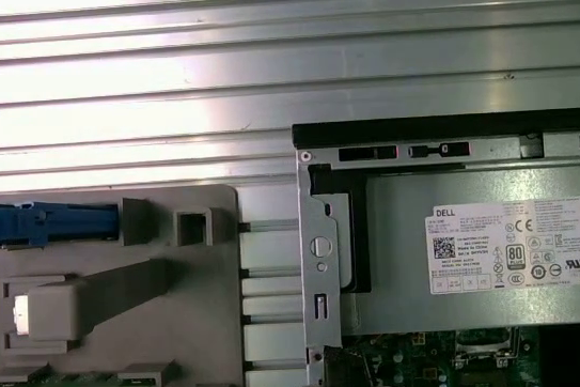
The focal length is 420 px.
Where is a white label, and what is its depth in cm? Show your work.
Location: (529, 243)
Endpoints: (505, 202), (511, 287)
Size in pixels = √((511 - 505)² + (287 - 202)²) = 85 px
True size ≈ 4.1 cm
Distance from the camera = focal length · true size / size in pixels = 420 · 4.1 / 85 = 20.3 cm
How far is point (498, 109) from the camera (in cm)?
35.9
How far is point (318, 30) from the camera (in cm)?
36.7
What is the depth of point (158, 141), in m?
0.370
